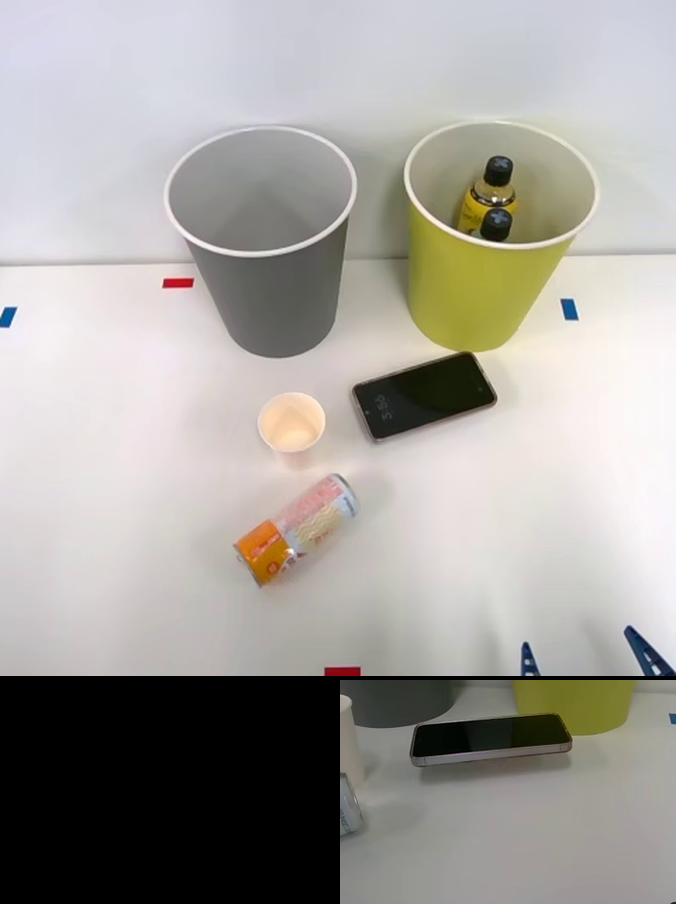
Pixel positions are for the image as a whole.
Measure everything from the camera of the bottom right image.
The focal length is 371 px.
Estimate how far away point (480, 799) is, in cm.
36.1
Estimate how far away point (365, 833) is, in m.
0.320
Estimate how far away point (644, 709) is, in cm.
54.5
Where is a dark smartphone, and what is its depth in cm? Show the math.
Location: (490, 738)
Edge pixels: (410, 747), (567, 730)
Apparent size = sqrt((567 - 410)^2 + (747 - 730)^2) = 158 px
Physical size ≈ 16.1 cm
Distance = focal length * physical size / apparent size = 371 * 16.1 / 158 = 37.8 cm
